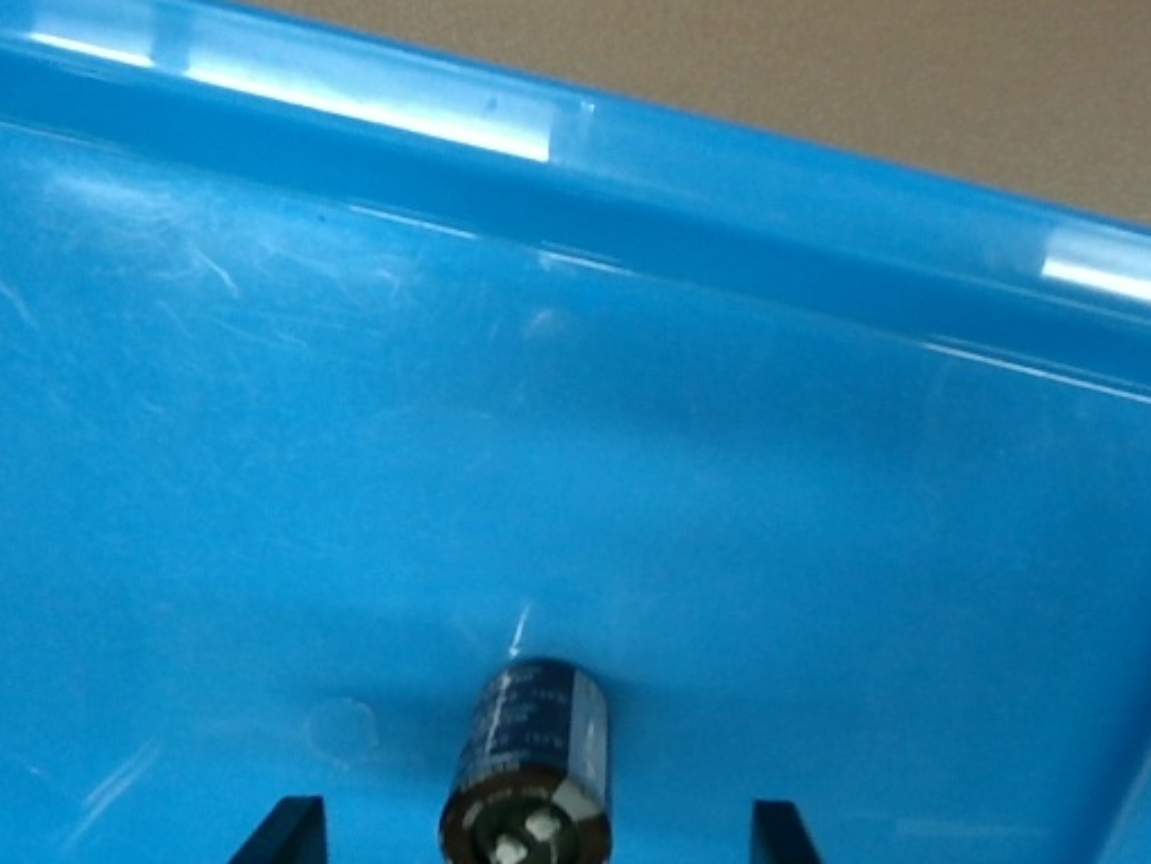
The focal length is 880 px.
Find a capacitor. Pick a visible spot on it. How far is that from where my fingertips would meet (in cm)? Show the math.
Where the fingertips would meet: pixel (536, 863), depth ~ 16.4 cm
Capacitor: pixel (529, 788), depth ~ 14.7 cm
Ahead = object depth - fingertip depth = 14.7 - 16.4 = -1.7 cm
Right of the fingertips ~ 0.0 cm
Down from the fingertips ~ -1.9 cm
Straight-line distance = sqrt(ahead**2 + right**2 + down**2) = sqrt((-1.7)**2 + 0.0**2 + (-1.9)**2) = 2.5 cm
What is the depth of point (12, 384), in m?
0.170
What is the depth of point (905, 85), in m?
0.153
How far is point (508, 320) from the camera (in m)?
0.166
